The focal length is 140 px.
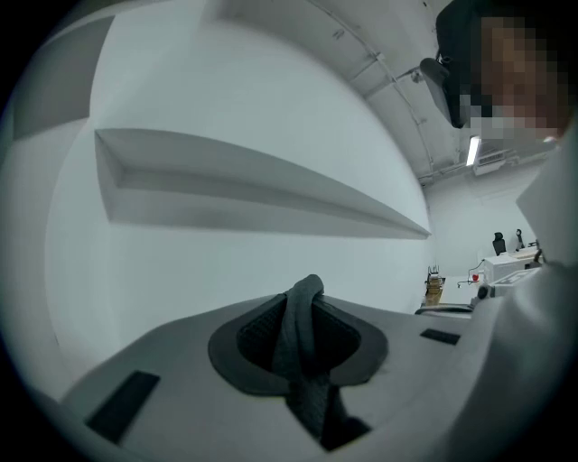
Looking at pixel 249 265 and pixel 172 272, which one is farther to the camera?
pixel 249 265

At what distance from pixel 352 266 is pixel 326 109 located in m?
0.710

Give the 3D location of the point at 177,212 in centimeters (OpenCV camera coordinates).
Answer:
(-27.5, -4.3, 27.2)

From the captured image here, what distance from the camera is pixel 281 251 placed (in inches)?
16.22

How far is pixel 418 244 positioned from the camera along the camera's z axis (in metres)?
1.795

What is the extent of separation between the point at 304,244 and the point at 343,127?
1.762 ft

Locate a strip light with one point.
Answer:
(471, 151)

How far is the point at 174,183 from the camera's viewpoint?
0.272 m

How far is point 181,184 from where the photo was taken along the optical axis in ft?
0.925

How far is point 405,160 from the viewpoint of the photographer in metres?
1.666

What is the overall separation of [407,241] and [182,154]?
193.8 centimetres

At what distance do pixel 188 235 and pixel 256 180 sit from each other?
0.229m

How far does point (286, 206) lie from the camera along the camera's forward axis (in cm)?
44.7

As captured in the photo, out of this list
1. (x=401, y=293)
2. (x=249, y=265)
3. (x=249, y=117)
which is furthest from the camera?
(x=401, y=293)

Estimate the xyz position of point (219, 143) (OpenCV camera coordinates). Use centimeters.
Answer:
(-13.3, -16.1, 20.9)

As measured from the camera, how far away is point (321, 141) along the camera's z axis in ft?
1.214

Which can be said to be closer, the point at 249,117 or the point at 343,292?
the point at 249,117

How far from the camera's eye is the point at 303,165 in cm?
30.7
